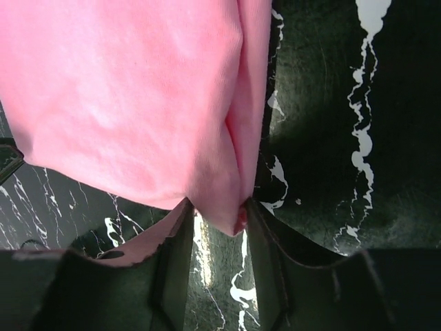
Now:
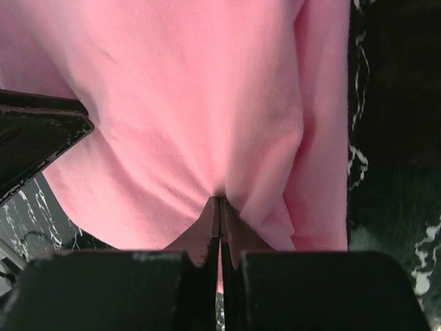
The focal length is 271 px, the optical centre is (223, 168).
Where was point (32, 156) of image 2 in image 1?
moved
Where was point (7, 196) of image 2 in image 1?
moved
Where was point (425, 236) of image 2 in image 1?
[354, 83]
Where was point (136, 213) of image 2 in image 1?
[90, 153]
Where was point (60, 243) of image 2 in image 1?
[45, 233]
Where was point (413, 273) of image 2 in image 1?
[354, 133]
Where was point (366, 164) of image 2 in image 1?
[281, 20]
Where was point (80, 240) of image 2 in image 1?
[61, 222]
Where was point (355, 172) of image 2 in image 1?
[274, 34]
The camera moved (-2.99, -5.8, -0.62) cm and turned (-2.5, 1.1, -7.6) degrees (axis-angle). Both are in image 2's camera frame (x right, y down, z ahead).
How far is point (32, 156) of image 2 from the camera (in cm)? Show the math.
Same point in image 1: it moved, so can't triangulate
Estimated depth ≈ 14.7 cm
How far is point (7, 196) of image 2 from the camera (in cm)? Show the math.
Same point in image 1: it moved, so can't triangulate
Estimated depth ≈ 14.4 cm
